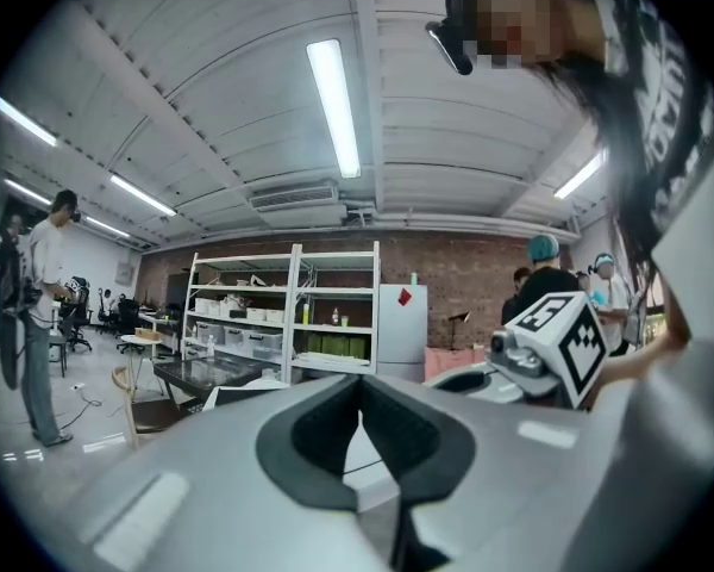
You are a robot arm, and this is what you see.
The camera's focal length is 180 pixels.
Given point (488, 290) and point (236, 389), return the one closer to the camera. Answer: point (236, 389)
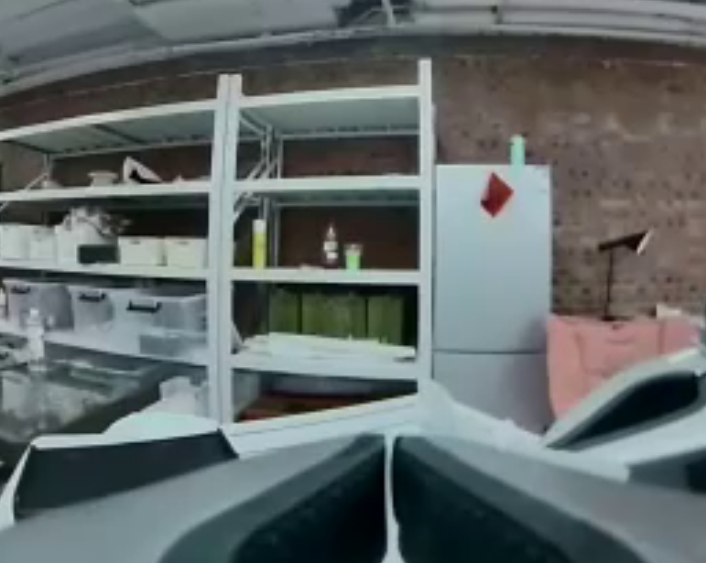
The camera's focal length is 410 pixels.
Given point (347, 314) and point (627, 468), return the one closer to the camera. Answer: point (627, 468)
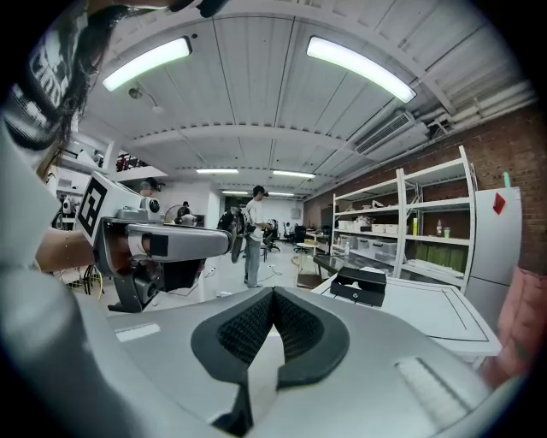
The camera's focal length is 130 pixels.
Given point (218, 162) and point (360, 143), return the one closer to the camera. Answer: point (360, 143)
